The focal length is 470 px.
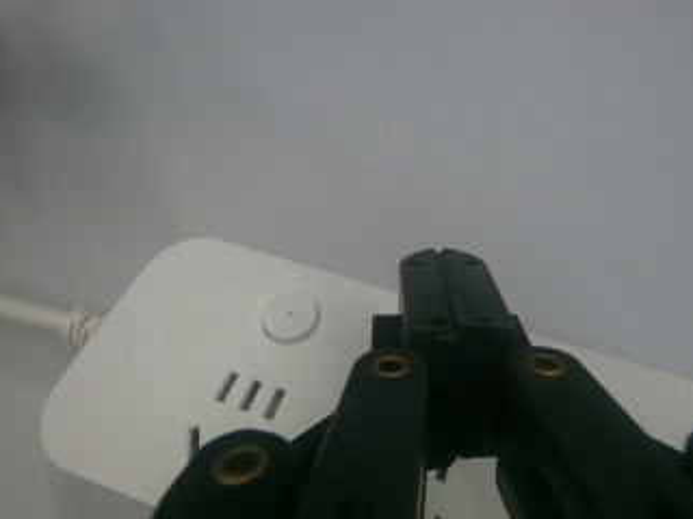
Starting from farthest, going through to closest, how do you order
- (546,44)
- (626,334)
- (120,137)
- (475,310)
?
1. (546,44)
2. (120,137)
3. (626,334)
4. (475,310)

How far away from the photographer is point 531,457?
5.9cm

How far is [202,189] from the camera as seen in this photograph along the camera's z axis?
0.649 feet

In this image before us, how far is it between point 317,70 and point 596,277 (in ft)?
0.546

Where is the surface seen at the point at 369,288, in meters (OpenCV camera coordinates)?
(0.007, 0.008, 0.132)

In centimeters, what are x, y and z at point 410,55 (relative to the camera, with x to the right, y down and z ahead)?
(3.4, -10.8, 24.6)

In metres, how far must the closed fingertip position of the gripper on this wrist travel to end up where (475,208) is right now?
0.086

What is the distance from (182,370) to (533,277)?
12.0 cm

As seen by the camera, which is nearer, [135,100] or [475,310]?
[475,310]

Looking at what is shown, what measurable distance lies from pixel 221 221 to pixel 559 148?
5.85 inches

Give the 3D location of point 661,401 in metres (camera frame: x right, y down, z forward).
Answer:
(0.077, 0.035, 0.108)

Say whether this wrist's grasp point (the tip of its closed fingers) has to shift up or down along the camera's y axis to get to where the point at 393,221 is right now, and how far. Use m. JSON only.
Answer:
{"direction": "up", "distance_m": 0.021}

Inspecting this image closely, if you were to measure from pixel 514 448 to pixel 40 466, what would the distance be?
13.6cm

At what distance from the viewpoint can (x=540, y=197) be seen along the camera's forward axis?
0.616ft

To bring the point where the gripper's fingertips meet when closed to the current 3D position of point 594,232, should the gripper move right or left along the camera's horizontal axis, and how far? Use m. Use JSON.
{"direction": "right", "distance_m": 0.079}

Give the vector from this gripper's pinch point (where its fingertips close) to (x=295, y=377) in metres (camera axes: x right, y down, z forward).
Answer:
(-0.031, 0.023, 0.007)

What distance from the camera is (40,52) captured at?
25.5 cm

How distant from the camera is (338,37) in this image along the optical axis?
25.7 cm

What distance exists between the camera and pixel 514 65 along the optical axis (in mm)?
238

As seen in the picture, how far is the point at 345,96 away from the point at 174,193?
0.092 m

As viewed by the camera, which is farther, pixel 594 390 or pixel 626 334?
pixel 626 334

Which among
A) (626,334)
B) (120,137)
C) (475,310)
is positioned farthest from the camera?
(120,137)

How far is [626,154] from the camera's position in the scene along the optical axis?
0.199m

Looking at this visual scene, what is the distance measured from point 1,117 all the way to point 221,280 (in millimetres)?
167

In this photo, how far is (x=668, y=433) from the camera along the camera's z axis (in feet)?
0.342

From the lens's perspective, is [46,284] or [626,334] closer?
[626,334]

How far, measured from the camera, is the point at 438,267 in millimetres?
92
